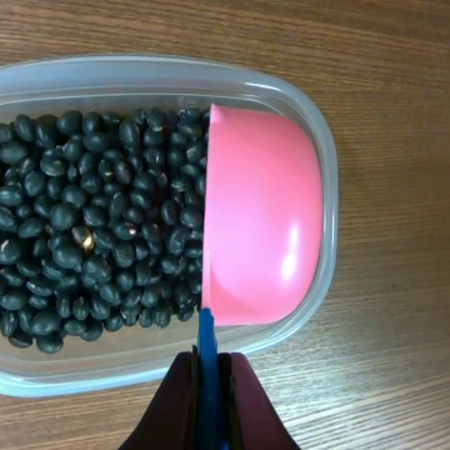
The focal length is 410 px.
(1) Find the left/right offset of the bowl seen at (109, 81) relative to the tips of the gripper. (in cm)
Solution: Left by 3.5 centimetres
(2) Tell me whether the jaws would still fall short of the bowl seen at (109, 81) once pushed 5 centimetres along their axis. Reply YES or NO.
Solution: YES
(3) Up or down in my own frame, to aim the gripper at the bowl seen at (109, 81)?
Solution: Up
